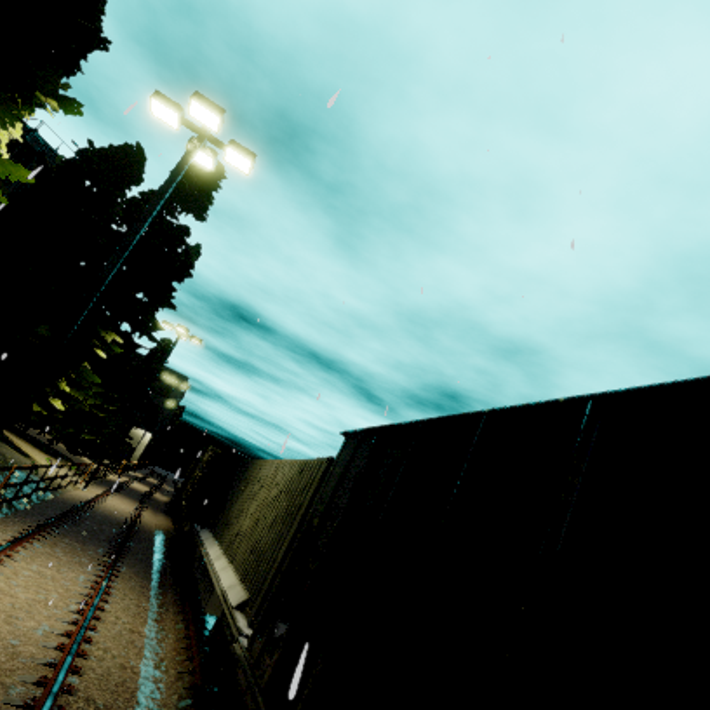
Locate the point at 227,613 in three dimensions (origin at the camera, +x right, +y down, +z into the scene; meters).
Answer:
(-2.01, 4.02, 8.85)

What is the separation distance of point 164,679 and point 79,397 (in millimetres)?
30182

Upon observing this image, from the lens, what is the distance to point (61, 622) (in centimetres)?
977

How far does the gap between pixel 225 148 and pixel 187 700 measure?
10.9m

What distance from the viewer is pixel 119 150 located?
69.6 feet

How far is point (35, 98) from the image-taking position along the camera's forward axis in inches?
392

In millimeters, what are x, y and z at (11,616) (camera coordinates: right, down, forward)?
(-5330, 4050, 9105)

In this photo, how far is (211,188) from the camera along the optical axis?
32770 millimetres

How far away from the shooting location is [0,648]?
25.8 feet

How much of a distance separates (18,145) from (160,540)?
18.5 meters

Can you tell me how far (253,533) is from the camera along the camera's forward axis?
1148 cm

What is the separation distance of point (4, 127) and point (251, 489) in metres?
9.07

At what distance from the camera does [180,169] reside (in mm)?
12789

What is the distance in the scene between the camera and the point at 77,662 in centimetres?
839

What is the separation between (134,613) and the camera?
12311mm

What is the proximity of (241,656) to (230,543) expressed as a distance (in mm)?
6621

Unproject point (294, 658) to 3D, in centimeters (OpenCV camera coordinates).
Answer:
(-58, 283, 524)
